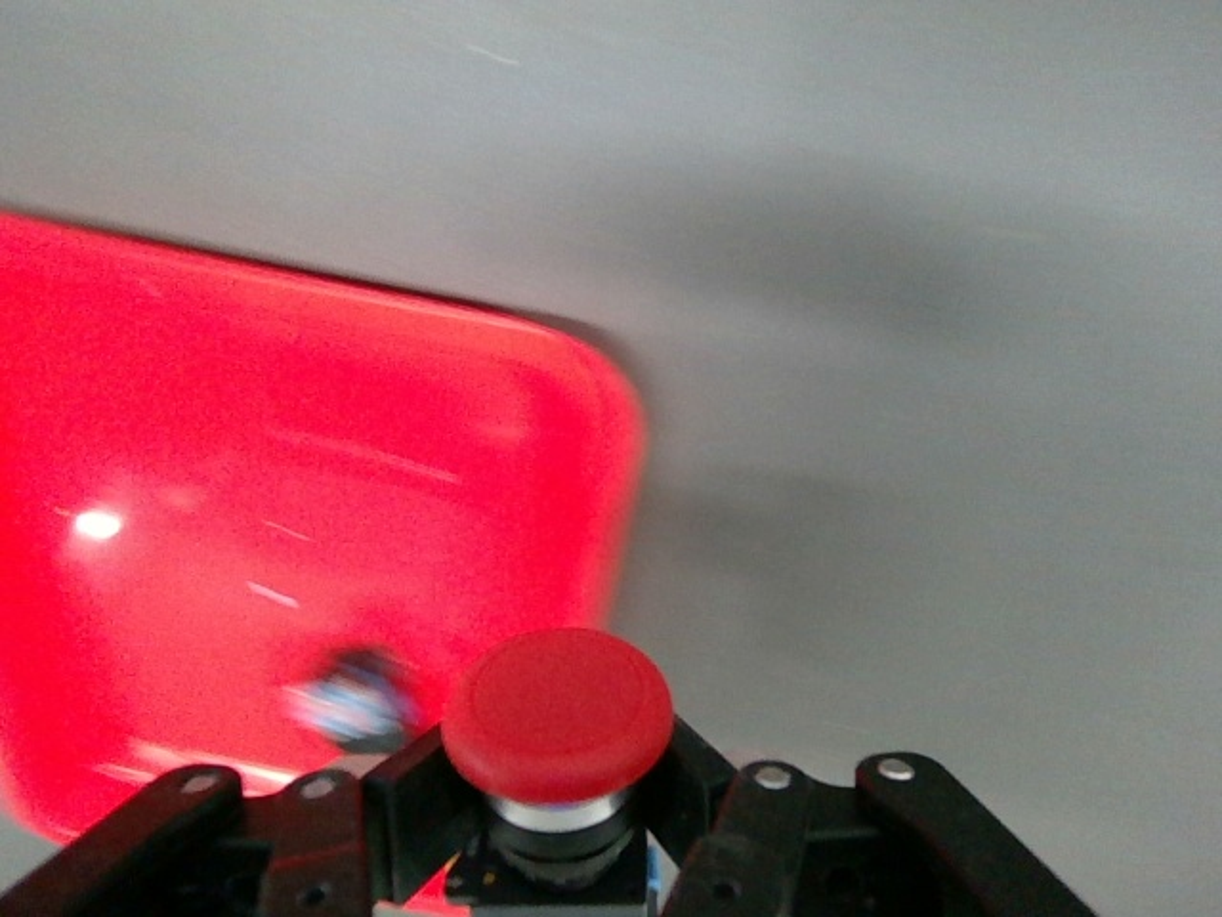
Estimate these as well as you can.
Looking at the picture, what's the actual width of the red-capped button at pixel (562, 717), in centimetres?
Around 3.6 cm across.
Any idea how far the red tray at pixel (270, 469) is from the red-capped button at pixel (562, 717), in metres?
roughly 0.222 m
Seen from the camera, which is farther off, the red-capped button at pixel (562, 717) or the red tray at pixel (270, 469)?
It's the red tray.
